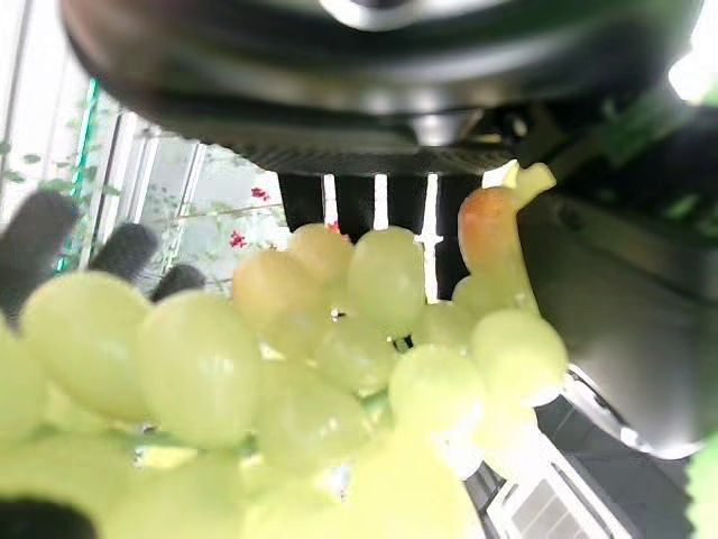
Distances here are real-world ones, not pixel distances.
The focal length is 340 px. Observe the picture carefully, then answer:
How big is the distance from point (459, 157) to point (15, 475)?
0.108 m

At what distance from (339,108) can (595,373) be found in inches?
2.95

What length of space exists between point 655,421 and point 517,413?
2.7 centimetres

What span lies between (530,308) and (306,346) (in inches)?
2.14

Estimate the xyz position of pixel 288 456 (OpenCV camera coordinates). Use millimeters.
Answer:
(-18, 36, 70)

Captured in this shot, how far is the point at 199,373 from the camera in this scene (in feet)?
0.211

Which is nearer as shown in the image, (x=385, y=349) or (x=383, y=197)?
(x=385, y=349)

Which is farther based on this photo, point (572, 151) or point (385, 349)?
point (385, 349)

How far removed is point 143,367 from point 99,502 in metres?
0.029

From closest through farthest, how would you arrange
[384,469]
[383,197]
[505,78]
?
[505,78], [384,469], [383,197]

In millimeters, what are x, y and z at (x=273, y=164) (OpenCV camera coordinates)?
(-23, -26, 77)

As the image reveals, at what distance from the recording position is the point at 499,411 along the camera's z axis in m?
0.082

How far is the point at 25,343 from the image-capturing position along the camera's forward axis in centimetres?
6.1

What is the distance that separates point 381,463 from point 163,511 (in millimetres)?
45

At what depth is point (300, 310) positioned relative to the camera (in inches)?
3.21

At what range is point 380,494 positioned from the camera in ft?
0.228

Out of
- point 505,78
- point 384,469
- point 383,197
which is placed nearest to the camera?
point 505,78

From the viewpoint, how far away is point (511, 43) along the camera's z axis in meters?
0.049

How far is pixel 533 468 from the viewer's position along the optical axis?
9.0 centimetres

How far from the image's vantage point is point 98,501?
0.217 feet

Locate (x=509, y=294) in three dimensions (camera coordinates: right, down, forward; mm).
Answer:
(33, 3, 84)

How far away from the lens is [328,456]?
73 millimetres

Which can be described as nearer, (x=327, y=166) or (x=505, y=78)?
(x=505, y=78)
